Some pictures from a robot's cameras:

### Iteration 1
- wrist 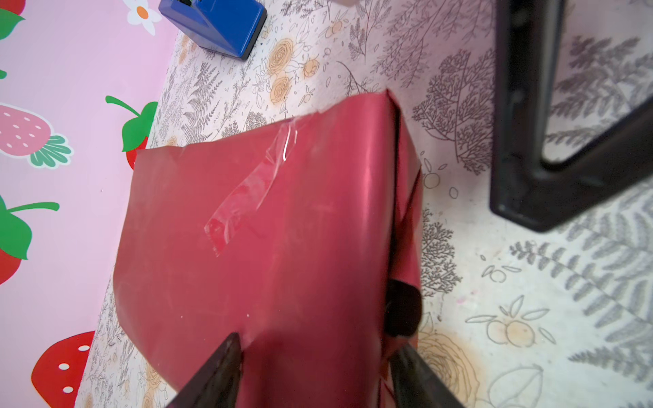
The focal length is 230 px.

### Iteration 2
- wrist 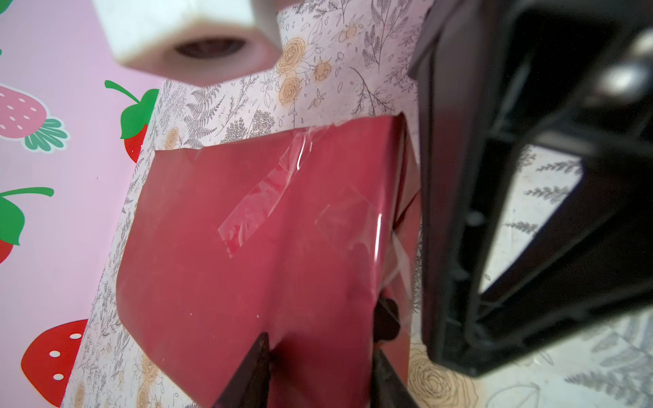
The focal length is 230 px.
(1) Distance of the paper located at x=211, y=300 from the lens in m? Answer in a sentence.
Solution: It's about 0.122m away.
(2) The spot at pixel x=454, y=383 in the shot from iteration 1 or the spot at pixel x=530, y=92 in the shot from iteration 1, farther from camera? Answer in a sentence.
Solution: My answer is the spot at pixel x=454, y=383 in the shot from iteration 1.
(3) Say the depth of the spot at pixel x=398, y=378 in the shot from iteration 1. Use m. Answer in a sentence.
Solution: Its depth is about 0.083m.
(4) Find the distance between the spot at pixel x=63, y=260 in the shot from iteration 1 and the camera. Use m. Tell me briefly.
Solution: 0.398m or so.
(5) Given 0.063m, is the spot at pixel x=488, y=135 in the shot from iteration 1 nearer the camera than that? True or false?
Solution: False
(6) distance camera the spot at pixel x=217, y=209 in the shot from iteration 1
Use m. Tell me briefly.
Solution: About 0.126m from the camera.
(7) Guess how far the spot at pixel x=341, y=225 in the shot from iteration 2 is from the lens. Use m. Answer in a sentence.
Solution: That's 0.081m.
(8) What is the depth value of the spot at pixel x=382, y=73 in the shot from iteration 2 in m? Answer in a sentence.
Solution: I'd say 0.181m.
